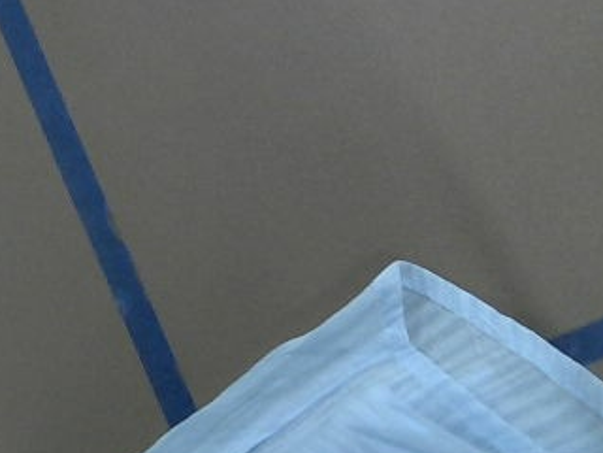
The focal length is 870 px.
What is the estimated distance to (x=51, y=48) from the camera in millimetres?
265

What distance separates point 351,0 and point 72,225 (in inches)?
4.22

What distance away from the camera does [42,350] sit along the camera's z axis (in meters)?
0.260

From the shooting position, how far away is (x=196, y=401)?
10.03 inches

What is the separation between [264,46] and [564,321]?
0.376ft

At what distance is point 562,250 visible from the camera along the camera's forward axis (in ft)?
0.814

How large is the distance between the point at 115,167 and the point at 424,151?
0.301ft

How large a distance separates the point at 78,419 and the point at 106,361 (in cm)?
2.0

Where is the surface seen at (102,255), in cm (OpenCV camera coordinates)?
(-6.0, 0.9, 26.0)

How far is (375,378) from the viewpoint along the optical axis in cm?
24.9

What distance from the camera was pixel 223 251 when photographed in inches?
10.10

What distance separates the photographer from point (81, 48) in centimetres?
26.4

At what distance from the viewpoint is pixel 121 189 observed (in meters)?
0.261

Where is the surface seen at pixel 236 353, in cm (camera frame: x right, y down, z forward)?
(-1.9, 3.7, 25.5)

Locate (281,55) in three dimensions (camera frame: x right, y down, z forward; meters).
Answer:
(-0.006, -0.051, 0.259)

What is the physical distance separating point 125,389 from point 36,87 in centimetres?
9.7

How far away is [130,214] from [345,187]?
6.5 centimetres

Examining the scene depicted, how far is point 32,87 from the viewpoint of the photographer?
26.5 cm
